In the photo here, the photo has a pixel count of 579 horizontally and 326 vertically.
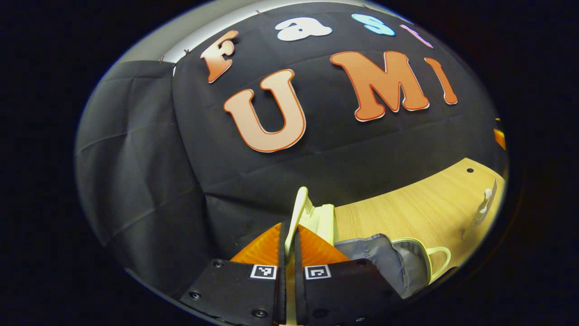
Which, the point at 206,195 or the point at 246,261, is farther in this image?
the point at 206,195

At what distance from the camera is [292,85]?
456 mm

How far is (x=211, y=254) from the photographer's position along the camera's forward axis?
20.83 inches

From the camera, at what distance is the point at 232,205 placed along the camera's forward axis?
693 mm

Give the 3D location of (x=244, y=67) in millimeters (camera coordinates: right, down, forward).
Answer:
(-194, -468, 452)

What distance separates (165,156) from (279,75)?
2.102 ft

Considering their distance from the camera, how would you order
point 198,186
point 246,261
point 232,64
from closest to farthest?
point 246,261
point 232,64
point 198,186

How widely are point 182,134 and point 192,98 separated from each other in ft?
0.702

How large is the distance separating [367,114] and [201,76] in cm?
77.1

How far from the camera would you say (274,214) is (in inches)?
27.51

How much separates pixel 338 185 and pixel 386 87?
51.3cm

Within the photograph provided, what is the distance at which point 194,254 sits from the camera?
45.0 cm

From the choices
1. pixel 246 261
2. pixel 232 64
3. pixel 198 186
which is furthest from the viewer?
pixel 198 186

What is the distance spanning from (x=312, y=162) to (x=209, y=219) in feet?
2.010

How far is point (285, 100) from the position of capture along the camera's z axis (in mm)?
483

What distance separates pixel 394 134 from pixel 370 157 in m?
0.157

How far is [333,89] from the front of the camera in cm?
43.8

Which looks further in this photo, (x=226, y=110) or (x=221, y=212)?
(x=221, y=212)

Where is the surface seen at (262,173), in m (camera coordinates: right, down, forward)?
(-0.120, 0.037, 0.620)

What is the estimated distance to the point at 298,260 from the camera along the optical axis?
7.8 centimetres

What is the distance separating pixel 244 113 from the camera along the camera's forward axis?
527 mm

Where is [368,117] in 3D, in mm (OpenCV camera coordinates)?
(292, -201, 454)
